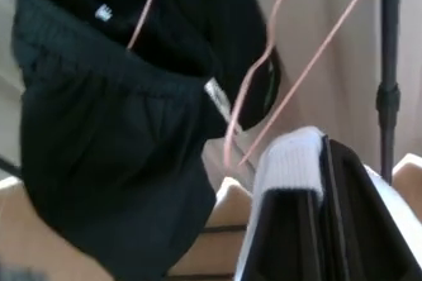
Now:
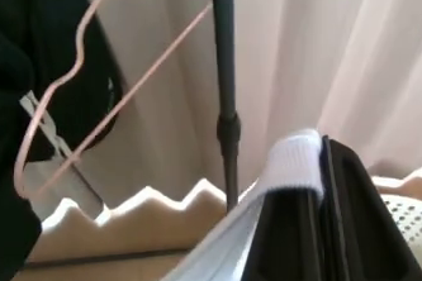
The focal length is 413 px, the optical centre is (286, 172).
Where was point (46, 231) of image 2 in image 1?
[214, 202]
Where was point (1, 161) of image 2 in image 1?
[191, 139]
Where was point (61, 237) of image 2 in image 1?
[227, 207]
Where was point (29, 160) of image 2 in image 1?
[209, 137]
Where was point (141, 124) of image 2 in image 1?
[295, 102]
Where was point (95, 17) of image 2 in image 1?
[257, 4]
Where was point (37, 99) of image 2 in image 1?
[216, 83]
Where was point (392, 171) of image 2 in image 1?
out of view
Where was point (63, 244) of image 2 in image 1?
[229, 214]
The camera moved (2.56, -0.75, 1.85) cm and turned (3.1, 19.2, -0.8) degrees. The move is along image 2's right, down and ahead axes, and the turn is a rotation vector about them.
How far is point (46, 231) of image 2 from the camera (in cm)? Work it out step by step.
Same point in image 1: (214, 202)
Lens distortion: small
With the camera's turn undone = (214, 202) rotated by (-3.1, -19.2, 0.8) degrees = (55, 228)
Disparity in x = 55 - 46 = 9 px, too small to triangulate
Estimated depth ≈ 127.8 cm
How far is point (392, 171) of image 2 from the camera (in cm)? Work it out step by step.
Same point in image 1: out of view, so can't triangulate
Estimated depth ≈ 133.3 cm
